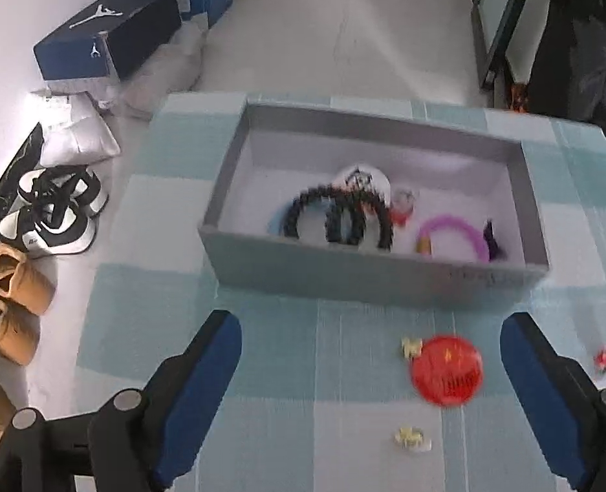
[request] Calculate the distance from the grey box at pixel (x=370, y=272) to the red round badge at pixel (x=445, y=369). Use cm.
[reply] roughly 7.3 cm
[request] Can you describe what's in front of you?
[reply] An open grey box holding dark beaded loops, a purple ring and other small items sits on a teal and white checked cloth, with a red disc and small trinkets in front of it and shoes on the floor to the left.
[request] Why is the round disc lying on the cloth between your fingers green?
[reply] It isn't green; the disc on the cloth is red.
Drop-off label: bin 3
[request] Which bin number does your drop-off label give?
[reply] The label gives bin 3.
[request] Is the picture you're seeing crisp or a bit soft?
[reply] A bit soft and grainy.
